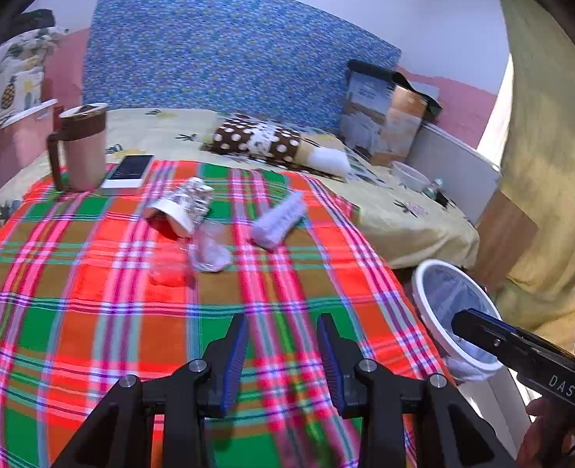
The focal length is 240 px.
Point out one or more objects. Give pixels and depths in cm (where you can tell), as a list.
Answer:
- crumpled foil wrapper [186,203]: 26.2 cm
- plaid blanket [91,296]: 16.4 cm
- white phone [128,171]: 33.9 cm
- clear plastic wrapper [208,249]
- pale lilac ribbed roll [277,220]: 29.2 cm
- cardboard box [388,112]: 105.3 cm

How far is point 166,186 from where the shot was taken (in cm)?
34.2

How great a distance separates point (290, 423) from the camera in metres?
0.134

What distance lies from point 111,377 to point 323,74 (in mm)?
1605

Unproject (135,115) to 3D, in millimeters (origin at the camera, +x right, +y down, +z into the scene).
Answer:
(-757, -621, 934)

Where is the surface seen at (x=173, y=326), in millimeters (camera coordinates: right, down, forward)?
(-96, 76, 175)

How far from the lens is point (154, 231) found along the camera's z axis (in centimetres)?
25.7

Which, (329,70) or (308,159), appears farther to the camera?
(329,70)

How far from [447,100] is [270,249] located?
1.538m

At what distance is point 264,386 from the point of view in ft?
0.516

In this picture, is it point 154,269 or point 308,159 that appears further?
point 308,159

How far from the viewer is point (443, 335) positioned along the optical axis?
248mm

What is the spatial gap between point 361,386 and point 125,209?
13.06 inches

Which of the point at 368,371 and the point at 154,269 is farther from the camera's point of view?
the point at 154,269

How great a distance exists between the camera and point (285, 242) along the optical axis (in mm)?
310

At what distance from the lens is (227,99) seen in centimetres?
120.1

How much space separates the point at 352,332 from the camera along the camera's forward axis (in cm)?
22.2

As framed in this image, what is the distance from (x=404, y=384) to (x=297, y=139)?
2.649 ft
